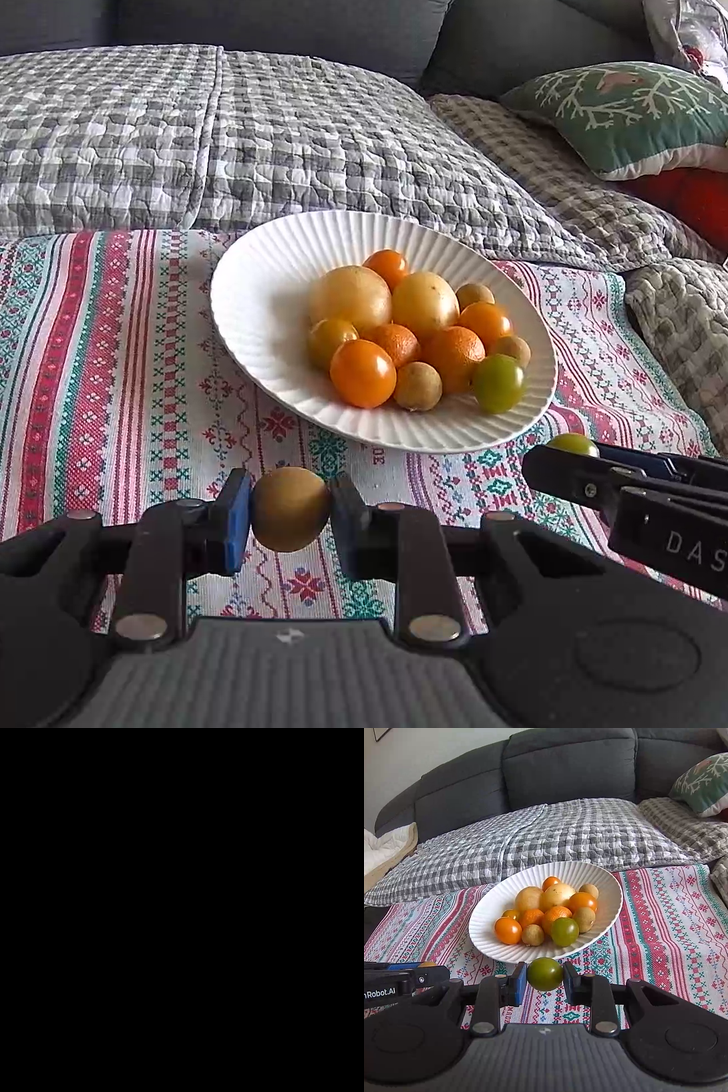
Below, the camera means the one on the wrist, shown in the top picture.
Q: How far does the camera sit from the point at column 668, row 223?
A. 219.2 cm B. 80.8 cm C. 49.0 cm D. 133.1 cm
A: C
Q: What is the Euclidean distance between the point at column 335, row 39 and the point at column 52, row 391?
A. 154.8 cm B. 36.1 cm C. 74.7 cm
A: C
Q: I wonder if the point at column 695, row 425 is further away from the camera than the point at column 52, row 391.
A. No B. Yes
A: B
Q: Compute the norm of the vector from the point at column 281, row 35 to the point at column 695, row 425.
A. 32.2 cm B. 122.7 cm C. 78.6 cm D. 50.3 cm
A: C
